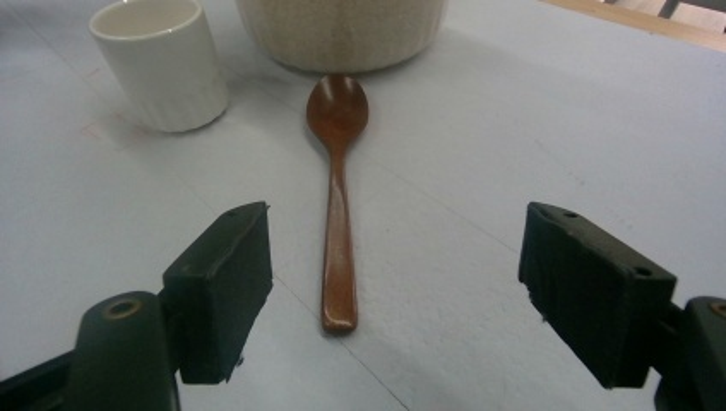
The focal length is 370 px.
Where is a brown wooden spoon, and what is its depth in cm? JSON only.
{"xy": [338, 190], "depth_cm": 20.8}
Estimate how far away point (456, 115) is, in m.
0.261
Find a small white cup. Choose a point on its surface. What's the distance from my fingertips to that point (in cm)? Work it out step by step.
Where the fingertips would meet: at (391, 226), depth ≈ 11.2 cm
Small white cup: at (161, 59), depth ≈ 21.0 cm
Forward = object depth − fingertip depth = 21.0 − 11.2 = 9.8 cm
Right of the fingertips ≈ -12.3 cm
Down from the fingertips ≈ -8.9 cm
Total distance = √(forward² + right² + down²) = √(9.8² + (-12.3)² + (-8.9)²) = 18.1 cm
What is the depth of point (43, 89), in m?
0.291
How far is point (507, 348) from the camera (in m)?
0.158
